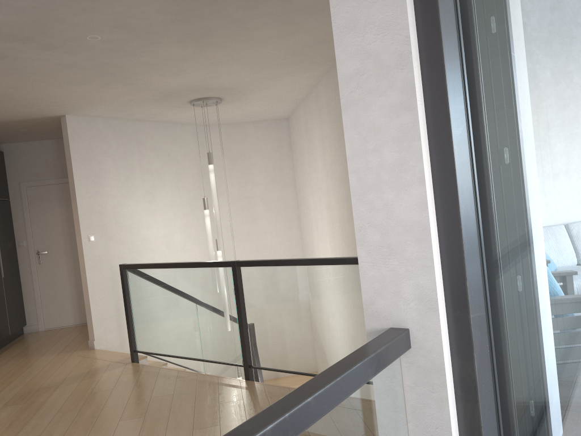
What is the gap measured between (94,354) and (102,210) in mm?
1654

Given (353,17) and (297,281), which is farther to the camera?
(297,281)

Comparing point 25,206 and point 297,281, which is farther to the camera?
point 25,206

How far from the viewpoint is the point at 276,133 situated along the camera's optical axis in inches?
303

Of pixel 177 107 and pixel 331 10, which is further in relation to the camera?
pixel 177 107

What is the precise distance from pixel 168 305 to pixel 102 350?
1.55 meters

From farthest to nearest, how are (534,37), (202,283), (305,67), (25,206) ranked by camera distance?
(25,206) → (305,67) → (202,283) → (534,37)

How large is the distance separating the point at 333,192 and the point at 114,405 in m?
2.96

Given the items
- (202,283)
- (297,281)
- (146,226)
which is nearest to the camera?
(297,281)

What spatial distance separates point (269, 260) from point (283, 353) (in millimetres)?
744

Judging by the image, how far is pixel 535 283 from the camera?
1211 mm

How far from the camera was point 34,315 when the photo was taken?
7191 millimetres

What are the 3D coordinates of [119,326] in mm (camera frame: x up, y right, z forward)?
(-1304, -2064, 6070)

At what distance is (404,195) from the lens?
1204 millimetres

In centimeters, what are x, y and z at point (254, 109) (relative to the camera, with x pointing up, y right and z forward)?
(144, -48, 667)

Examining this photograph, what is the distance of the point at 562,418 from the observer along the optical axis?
3.95 ft

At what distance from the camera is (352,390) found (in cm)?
99

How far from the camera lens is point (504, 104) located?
1214mm

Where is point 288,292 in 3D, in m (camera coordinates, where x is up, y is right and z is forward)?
(-0.57, -0.02, 3.87)

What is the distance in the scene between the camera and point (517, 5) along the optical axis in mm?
1177

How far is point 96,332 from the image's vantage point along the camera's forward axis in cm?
583

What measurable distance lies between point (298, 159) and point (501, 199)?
6084mm

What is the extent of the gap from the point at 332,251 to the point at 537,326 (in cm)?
463
